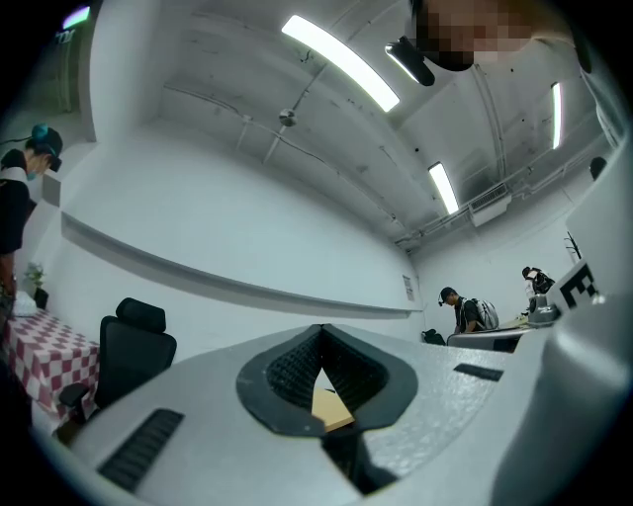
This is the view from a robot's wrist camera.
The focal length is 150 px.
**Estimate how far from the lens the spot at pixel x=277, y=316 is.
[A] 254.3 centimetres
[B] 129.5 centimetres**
[B] 129.5 centimetres

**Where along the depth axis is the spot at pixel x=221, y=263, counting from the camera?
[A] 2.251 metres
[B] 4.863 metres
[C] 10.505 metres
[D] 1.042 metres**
[D] 1.042 metres

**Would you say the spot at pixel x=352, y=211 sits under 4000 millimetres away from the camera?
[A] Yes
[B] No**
[A] Yes

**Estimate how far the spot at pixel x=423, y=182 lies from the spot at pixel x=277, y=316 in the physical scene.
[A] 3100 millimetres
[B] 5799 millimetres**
[A] 3100 millimetres

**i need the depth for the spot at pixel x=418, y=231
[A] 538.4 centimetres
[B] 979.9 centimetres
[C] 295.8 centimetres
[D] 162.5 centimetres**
[C] 295.8 centimetres

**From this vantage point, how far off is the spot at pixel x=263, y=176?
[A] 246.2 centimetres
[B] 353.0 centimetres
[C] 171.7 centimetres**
[C] 171.7 centimetres

